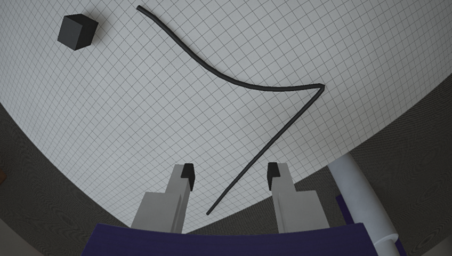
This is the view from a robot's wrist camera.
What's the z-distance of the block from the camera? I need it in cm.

16.3 centimeters

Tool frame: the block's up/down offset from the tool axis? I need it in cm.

Up: 11.2 centimeters

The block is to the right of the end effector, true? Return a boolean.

False

